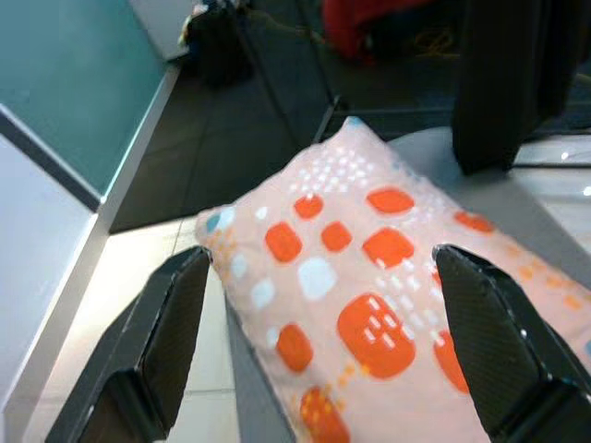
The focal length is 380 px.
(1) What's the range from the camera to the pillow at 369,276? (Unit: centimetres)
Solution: 44 centimetres.
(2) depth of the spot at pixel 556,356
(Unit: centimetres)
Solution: 7 centimetres.
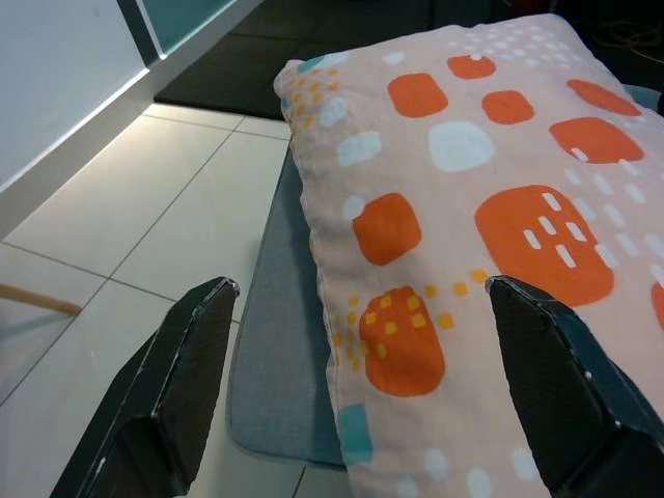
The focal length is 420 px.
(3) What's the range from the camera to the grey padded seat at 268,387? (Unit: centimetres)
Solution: 36 centimetres.
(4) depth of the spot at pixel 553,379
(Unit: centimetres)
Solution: 8 centimetres.
